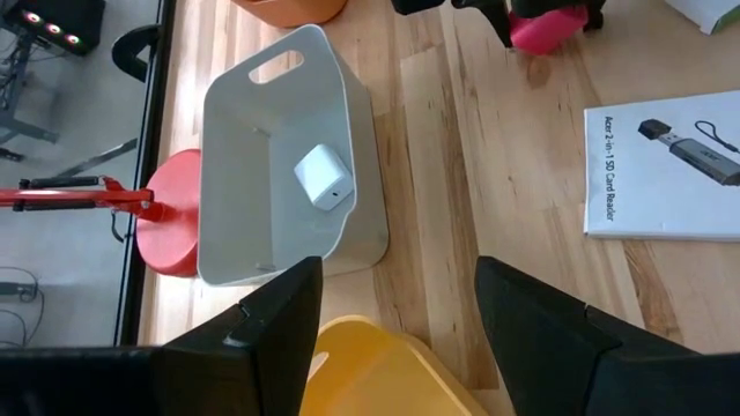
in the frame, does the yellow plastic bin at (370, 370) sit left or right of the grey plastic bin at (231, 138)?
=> Right
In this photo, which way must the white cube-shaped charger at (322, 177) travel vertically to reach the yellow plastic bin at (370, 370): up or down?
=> Down
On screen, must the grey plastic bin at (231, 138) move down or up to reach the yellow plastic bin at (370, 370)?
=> Down
